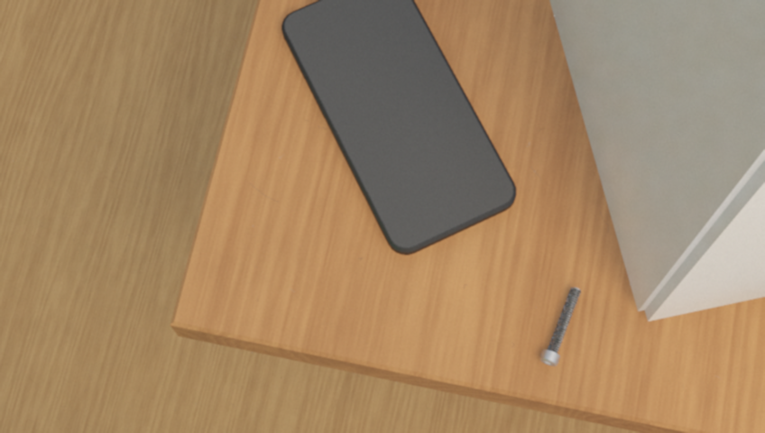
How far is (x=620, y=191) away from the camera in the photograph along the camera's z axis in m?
0.621

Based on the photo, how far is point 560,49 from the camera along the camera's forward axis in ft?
2.231

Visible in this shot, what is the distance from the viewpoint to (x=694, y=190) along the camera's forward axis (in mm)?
502

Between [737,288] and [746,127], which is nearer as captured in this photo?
[746,127]

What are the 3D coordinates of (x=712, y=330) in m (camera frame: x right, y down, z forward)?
(0.167, 0.058, 0.631)

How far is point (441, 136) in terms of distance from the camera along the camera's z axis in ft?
2.152

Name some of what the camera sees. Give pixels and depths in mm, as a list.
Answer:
- phone (399, 119): 659 mm

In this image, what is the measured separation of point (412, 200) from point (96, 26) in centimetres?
90.8

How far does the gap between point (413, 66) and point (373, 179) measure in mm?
68

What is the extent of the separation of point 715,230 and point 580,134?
177mm

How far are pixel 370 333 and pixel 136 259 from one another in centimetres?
78.1

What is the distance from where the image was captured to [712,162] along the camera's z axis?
474 millimetres

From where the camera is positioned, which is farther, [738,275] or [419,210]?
[419,210]

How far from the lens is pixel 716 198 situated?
47.7 cm

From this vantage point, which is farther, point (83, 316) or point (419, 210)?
point (83, 316)

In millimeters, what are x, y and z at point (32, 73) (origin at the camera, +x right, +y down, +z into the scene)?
(-404, -165, 1437)

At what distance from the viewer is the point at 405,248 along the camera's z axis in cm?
63.7

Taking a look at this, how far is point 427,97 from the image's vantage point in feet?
2.174
